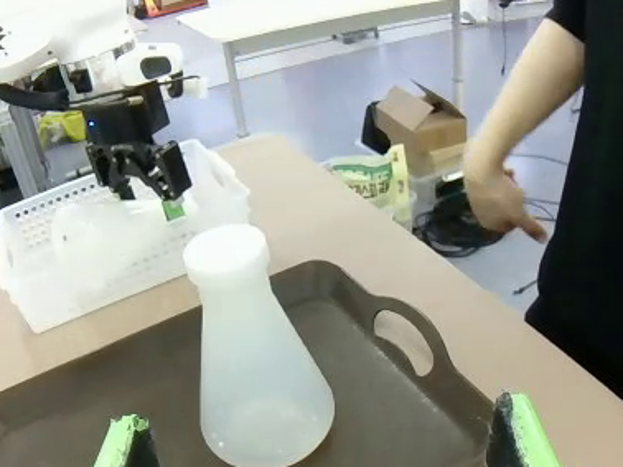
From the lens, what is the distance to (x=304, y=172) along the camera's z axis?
844mm

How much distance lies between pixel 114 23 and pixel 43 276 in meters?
0.265

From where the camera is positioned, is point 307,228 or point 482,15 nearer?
point 307,228

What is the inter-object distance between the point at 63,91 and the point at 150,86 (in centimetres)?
9.2

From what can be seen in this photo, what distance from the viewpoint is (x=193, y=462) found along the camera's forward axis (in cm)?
43.4

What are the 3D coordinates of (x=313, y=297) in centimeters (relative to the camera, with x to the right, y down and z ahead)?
(0.2, 6.3, 58.7)

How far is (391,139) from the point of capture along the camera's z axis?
230.7cm

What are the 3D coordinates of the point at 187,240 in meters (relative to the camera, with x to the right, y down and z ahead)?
(-0.135, 0.006, 0.641)

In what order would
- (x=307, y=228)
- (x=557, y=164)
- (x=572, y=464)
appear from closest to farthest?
(x=572, y=464) → (x=307, y=228) → (x=557, y=164)

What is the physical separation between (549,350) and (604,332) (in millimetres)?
80

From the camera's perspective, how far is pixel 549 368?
46.8cm

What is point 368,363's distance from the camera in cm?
50.2

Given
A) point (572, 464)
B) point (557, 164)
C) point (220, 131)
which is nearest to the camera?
point (572, 464)

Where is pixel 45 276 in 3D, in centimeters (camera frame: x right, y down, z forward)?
(-27.4, 4.0, 57.2)

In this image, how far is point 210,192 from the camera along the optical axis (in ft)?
2.570

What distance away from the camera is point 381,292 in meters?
0.588

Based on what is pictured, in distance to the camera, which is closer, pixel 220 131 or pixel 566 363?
pixel 566 363

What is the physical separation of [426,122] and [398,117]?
11.1 cm

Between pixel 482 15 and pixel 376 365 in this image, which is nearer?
pixel 376 365

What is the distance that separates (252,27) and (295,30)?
135mm

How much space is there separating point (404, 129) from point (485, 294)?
1698 millimetres

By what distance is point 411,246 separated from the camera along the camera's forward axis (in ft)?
2.136

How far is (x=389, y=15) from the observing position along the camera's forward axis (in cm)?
191.0
